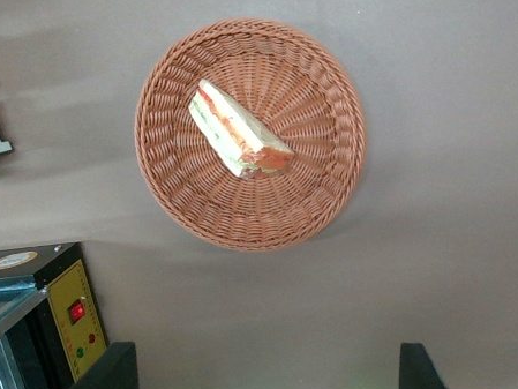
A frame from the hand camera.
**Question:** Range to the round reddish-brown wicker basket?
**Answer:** 59.9 cm

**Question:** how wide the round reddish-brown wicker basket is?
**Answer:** 29.2 cm

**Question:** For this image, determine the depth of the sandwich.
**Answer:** 50.9 cm

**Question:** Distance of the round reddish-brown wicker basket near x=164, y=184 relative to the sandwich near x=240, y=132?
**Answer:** 15.6 cm

